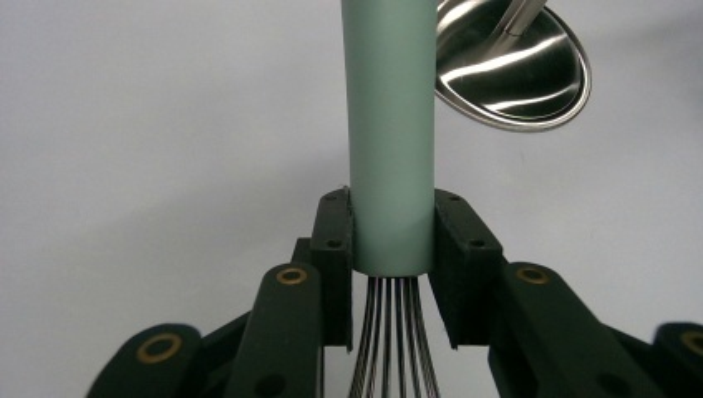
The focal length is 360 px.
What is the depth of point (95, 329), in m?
0.156
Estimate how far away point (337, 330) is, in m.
0.079
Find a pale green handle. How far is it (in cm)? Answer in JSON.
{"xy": [388, 25], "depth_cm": 8.0}
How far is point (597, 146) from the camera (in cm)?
24.5
